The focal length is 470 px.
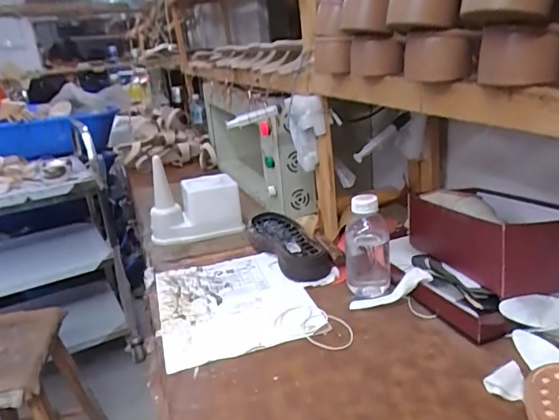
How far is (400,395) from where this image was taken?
54.3cm

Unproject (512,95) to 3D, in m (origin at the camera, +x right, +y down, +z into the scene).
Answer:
(0.201, -0.099, 0.408)

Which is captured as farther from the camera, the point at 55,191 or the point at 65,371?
the point at 55,191

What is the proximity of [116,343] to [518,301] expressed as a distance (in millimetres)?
1516

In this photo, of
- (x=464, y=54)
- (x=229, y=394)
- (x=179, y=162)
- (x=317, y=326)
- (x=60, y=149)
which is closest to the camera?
(x=464, y=54)

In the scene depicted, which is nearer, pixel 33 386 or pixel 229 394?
pixel 229 394

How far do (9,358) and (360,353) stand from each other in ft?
2.952

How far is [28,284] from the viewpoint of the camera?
1.554 meters

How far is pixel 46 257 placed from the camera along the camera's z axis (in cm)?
166.2

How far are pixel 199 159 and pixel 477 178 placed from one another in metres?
1.032

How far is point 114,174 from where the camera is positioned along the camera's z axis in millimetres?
2280

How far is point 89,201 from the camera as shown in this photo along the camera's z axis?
187.4 cm

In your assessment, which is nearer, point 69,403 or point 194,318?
point 194,318

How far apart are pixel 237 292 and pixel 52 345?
29.32 inches

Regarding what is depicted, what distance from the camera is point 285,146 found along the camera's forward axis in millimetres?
1000

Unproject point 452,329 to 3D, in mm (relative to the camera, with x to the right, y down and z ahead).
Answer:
(232, 160, 634)

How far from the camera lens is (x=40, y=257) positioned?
1.671 meters

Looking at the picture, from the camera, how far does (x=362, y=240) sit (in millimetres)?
742

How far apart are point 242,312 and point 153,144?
3.898 feet

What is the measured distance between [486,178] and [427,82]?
0.382 meters

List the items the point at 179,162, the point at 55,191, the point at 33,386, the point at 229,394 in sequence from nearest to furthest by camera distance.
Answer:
the point at 229,394 < the point at 33,386 < the point at 55,191 < the point at 179,162

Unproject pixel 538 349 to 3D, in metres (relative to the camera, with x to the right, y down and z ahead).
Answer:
(0.310, 0.168, 0.567)

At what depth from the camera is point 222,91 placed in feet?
4.267
